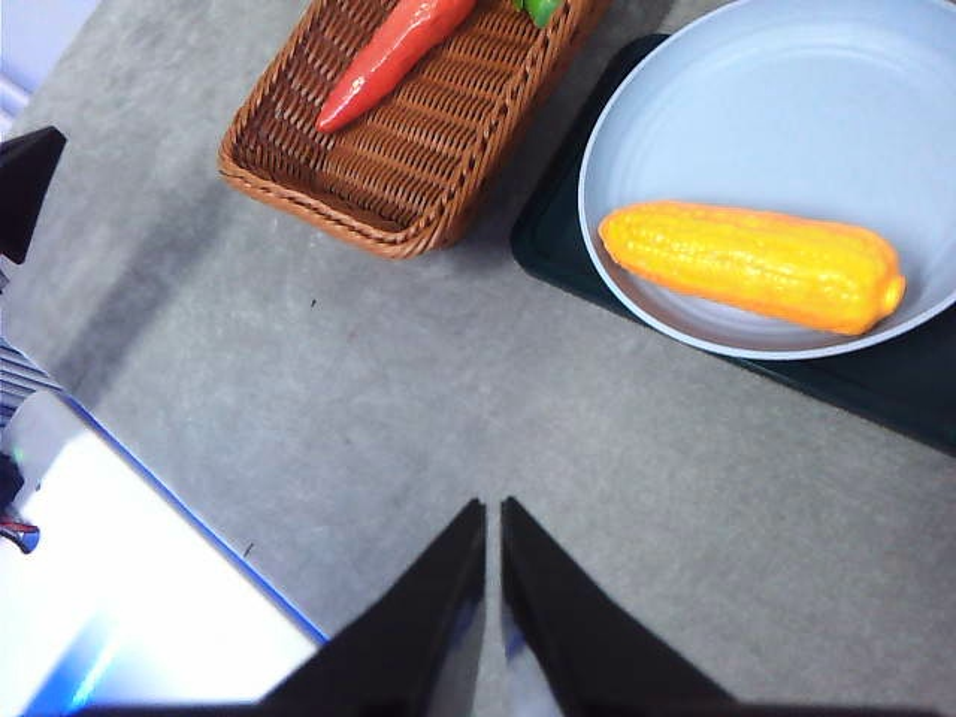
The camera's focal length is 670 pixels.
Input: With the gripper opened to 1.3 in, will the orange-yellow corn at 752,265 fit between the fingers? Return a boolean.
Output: False
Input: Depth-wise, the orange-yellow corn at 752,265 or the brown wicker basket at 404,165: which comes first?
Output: The orange-yellow corn
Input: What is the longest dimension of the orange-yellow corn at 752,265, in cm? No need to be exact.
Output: Approximately 13 cm
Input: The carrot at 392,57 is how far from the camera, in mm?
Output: Approximately 440 mm
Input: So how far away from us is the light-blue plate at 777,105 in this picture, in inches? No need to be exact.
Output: Approximately 14 in
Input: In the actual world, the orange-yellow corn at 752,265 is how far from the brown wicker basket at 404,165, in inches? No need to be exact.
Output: Approximately 9 in
